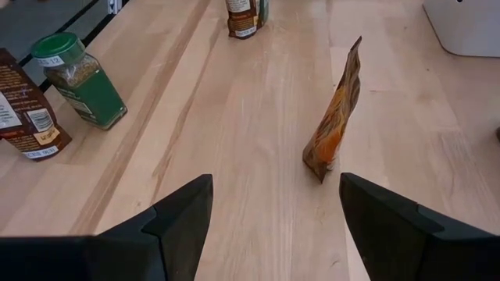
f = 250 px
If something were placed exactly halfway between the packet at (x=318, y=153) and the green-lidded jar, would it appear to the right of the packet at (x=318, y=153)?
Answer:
No.
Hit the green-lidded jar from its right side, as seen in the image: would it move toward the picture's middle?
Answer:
No.
